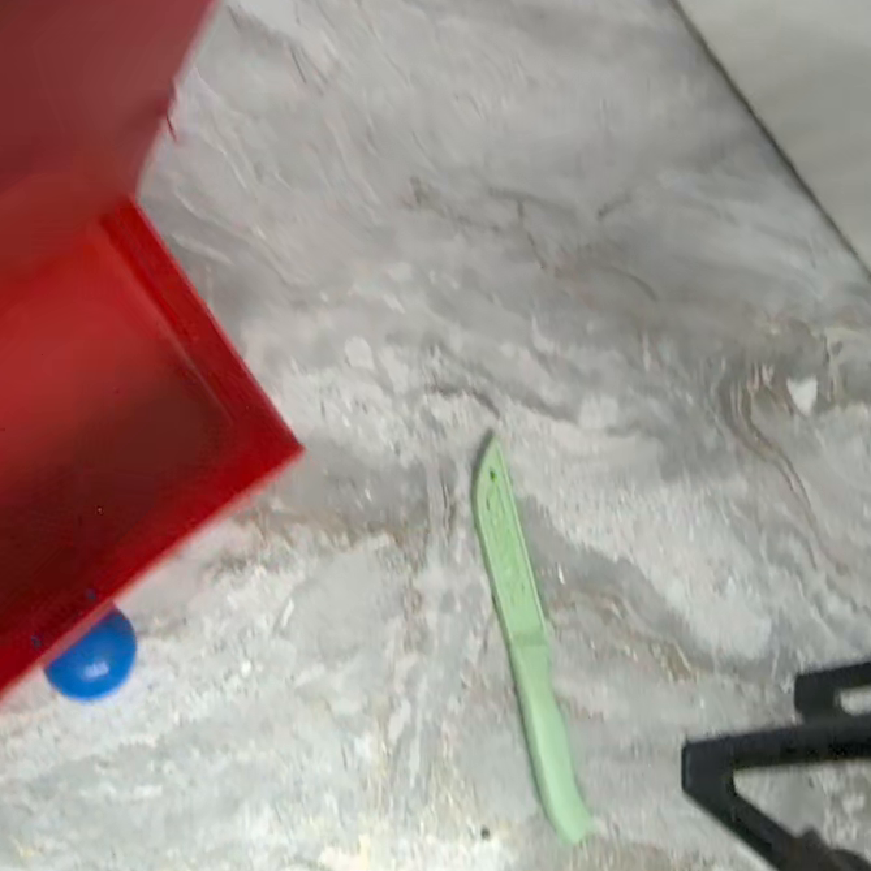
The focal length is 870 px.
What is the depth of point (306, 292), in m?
0.363
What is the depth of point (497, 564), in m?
0.389
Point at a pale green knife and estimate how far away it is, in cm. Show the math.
Pixel: (497, 504)
Edge pixels: (482, 451), (573, 843)
Span in pixels = √((573 − 482)² + (843 − 451)²) = 402 px
True span ≈ 17.3 cm
Distance = focal length × true span ÷ span in pixels = 870 × 17.3 ÷ 402 = 37.4 cm
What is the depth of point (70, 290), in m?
0.329
